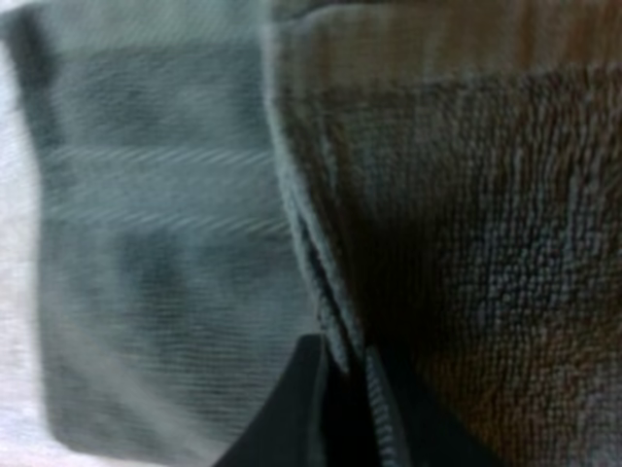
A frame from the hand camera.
The distance between the lens and the spot at pixel x=531, y=220 is 138 millimeters.
The spot at pixel x=405, y=78 lies at roughly 146 millimeters from the camera.
In camera coordinates, the spot at pixel x=501, y=246 has a depth of 139 millimeters.
The spot at pixel x=513, y=305 has a depth from the camera of 142 millimeters.
The z-distance from the camera to the spot at pixel x=184, y=150 is 156 millimeters.
